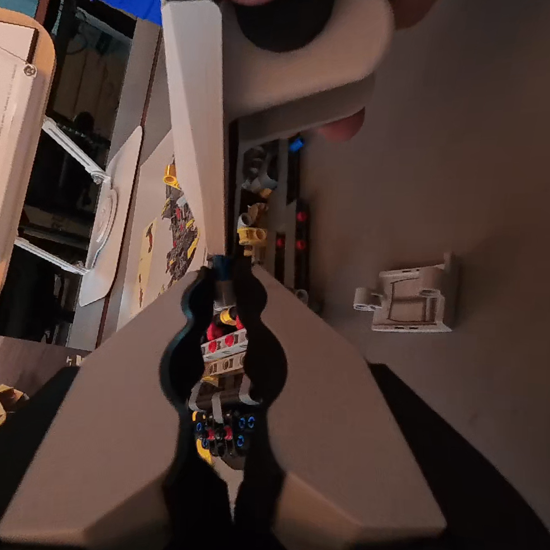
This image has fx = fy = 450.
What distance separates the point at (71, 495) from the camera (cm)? ~6.3 centimeters
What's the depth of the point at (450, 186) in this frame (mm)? ~178 millimeters
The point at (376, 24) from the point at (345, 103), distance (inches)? ~1.1 inches
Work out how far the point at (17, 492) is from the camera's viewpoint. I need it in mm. ~62 millimeters
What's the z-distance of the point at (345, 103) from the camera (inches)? ~6.1 inches
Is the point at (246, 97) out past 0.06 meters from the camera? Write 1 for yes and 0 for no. 1
